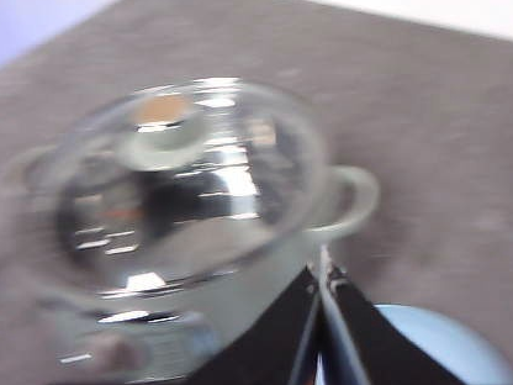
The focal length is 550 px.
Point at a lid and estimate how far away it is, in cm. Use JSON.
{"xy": [141, 227], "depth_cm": 52.1}
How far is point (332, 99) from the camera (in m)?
0.720
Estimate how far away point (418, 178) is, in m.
0.599
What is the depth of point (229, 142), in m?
0.523
